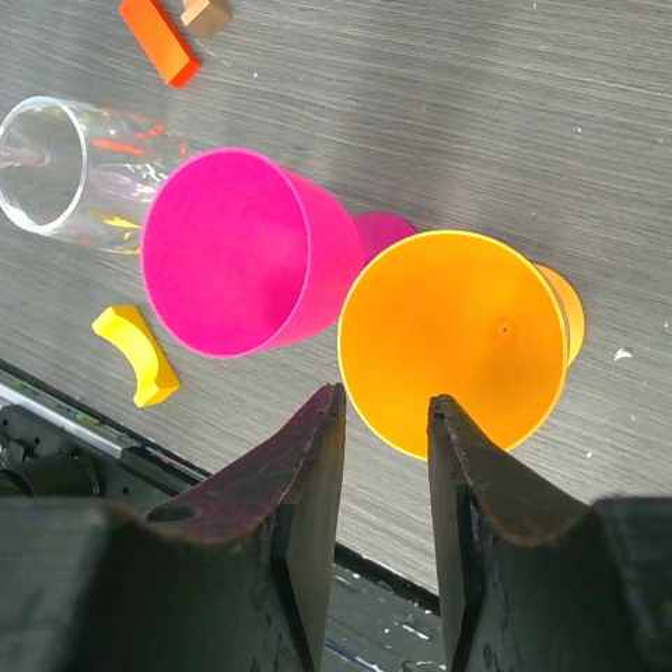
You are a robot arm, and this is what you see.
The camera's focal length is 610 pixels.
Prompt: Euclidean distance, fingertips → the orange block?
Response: The separation between the fingertips and the orange block measures 38.5cm.

